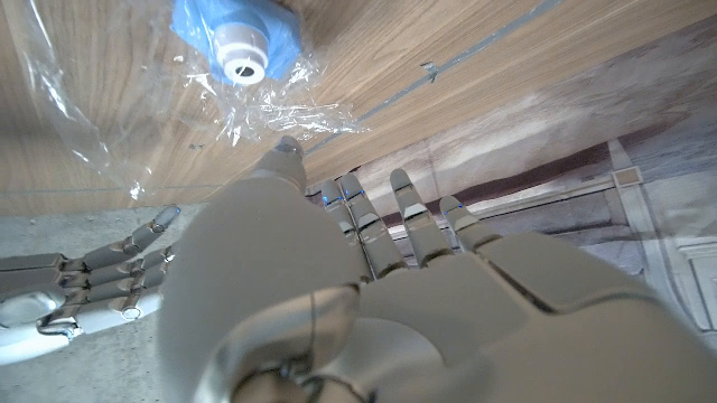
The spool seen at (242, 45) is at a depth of seventeen centimetres.
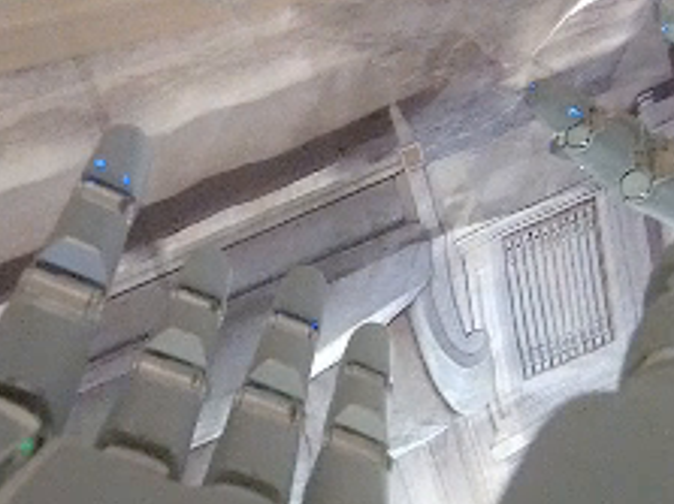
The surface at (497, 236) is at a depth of eighty-three centimetres.
